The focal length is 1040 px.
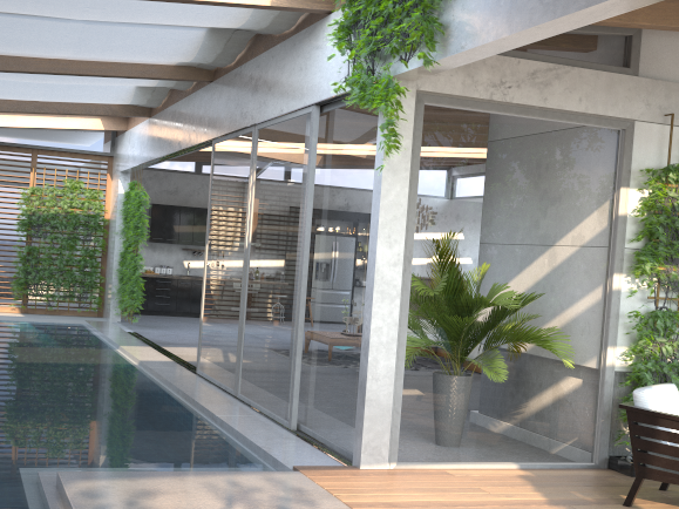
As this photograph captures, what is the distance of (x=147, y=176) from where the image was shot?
2178cm

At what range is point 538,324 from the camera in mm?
7695

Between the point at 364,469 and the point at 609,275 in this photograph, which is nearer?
the point at 364,469

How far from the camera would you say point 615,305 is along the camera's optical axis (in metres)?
7.88

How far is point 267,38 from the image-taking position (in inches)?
402

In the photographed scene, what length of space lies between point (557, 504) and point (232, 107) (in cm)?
626

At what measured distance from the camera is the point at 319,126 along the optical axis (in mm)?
8807

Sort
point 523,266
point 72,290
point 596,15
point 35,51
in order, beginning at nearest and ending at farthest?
point 596,15 < point 523,266 < point 35,51 < point 72,290

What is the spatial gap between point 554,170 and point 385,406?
84.9 inches

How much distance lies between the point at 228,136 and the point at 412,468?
5.26 meters

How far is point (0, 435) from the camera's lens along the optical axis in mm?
7857

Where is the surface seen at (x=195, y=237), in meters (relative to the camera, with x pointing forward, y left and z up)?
(21.80, 3.02, 0.35)

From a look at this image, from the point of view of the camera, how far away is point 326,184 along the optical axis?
854 centimetres

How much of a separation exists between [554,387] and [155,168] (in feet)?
50.4

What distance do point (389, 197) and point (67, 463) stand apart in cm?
286

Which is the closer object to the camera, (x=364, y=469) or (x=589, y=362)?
(x=364, y=469)

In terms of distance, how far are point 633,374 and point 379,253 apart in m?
2.23

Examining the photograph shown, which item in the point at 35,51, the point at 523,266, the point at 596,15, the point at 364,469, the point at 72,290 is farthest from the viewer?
the point at 72,290

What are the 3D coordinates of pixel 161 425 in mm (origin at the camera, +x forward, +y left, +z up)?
(8838, 1523, -1458)

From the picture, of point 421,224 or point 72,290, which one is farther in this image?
point 72,290

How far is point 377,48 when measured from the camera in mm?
7098

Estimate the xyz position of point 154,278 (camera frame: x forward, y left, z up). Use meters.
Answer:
(21.27, 3.79, -0.49)

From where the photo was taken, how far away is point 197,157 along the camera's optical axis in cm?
2132
